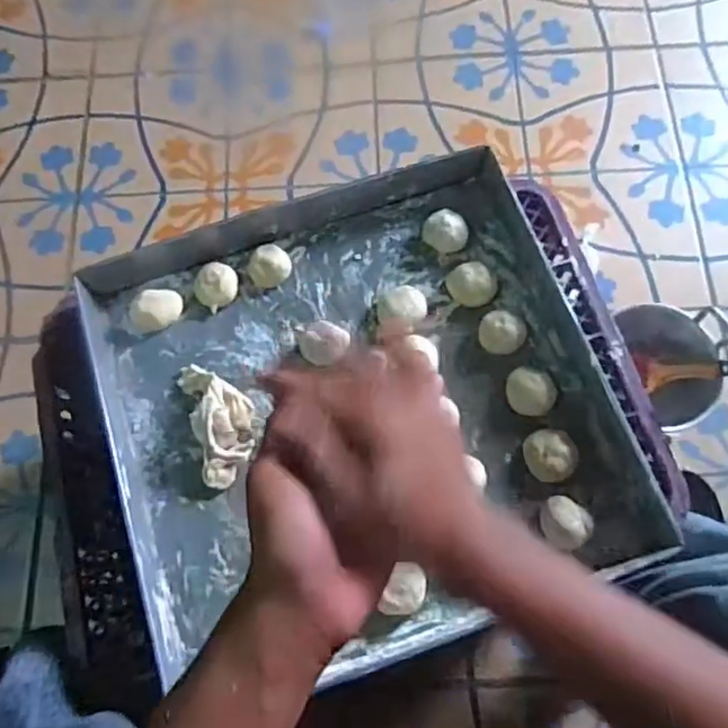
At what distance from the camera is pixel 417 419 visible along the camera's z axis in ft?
1.142

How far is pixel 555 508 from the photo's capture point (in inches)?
24.20

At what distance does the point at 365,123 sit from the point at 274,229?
0.477m

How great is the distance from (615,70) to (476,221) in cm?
63.5

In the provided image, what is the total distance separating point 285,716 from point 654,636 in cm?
19.1

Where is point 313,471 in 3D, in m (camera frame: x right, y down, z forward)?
(-0.025, 0.054, 0.330)

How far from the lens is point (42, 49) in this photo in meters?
1.178

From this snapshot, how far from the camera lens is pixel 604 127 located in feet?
3.645

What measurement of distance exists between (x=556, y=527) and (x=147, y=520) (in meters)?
0.384

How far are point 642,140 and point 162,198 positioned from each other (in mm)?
803

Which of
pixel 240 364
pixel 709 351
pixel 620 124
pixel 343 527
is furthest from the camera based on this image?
pixel 620 124

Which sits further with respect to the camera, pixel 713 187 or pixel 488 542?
pixel 713 187

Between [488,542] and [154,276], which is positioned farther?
[154,276]

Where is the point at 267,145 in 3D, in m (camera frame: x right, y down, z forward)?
(-0.161, -0.365, 1.100)

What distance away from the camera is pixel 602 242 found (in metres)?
1.023

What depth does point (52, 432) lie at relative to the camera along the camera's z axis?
2.245 ft

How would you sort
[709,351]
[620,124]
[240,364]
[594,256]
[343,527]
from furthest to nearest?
[620,124], [594,256], [709,351], [240,364], [343,527]

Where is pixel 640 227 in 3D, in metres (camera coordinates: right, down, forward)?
(0.438, -0.217, 1.038)

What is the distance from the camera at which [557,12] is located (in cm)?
119.1

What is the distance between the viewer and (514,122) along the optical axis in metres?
1.109

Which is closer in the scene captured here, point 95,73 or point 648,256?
point 648,256

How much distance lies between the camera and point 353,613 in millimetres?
327

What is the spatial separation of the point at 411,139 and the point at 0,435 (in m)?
0.787
